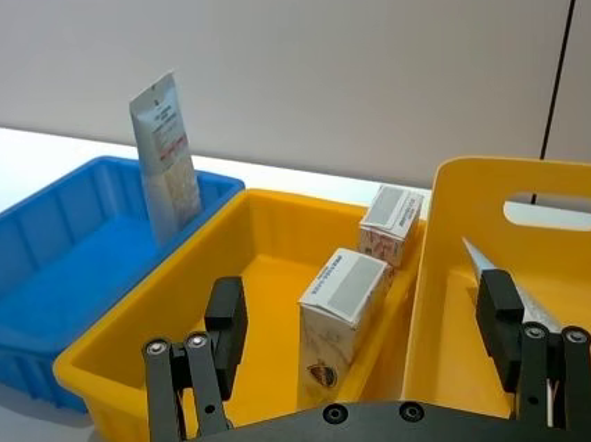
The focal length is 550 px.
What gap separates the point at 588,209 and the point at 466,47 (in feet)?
0.73

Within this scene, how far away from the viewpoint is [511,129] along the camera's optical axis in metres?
0.56

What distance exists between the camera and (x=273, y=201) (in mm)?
480

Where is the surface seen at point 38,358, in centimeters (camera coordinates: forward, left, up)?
(34.3, 15.6, -8.4)

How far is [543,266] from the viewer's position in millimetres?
464

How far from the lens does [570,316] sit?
0.44 meters

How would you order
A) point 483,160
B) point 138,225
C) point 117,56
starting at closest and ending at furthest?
1. point 483,160
2. point 138,225
3. point 117,56

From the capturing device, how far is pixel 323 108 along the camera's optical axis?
25.03 inches

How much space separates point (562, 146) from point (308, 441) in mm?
526

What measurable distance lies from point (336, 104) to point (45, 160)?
1.255 feet

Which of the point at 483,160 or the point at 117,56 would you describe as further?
the point at 117,56

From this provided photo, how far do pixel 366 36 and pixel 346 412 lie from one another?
51.3 centimetres

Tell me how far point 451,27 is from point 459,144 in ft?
0.42

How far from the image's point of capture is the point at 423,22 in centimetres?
53.9

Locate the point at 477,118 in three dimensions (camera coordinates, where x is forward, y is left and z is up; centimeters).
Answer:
(56.8, -19.5, 11.0)

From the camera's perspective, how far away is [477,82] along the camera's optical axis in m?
0.55

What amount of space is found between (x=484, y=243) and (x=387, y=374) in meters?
0.16

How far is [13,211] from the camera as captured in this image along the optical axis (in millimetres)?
487

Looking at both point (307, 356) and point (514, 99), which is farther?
point (514, 99)

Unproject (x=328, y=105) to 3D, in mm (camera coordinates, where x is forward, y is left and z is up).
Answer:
(632, -39, 133)

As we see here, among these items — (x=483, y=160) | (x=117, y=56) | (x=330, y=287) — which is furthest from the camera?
(x=117, y=56)

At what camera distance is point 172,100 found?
0.42 meters

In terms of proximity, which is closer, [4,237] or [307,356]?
[307,356]
